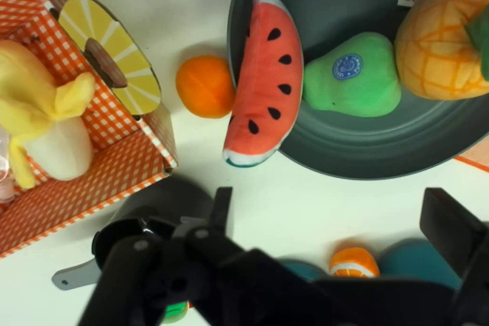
How wide is the orange at 205,86, so I know how far to open the claw? Answer in a sentence. Side to side, the width of the orange at 205,86 is about 1.9 inches.
Guess how far the peeled banana toy at 42,112 is from the lens. Answer in a sentence. Looking through the camera, the peeled banana toy at 42,112 is about 11.5 inches away.
Checking: how far is the red checkered basket at 70,202 from my camera right now? Answer in a sentence. Looking through the camera, the red checkered basket at 70,202 is about 12.2 inches away.
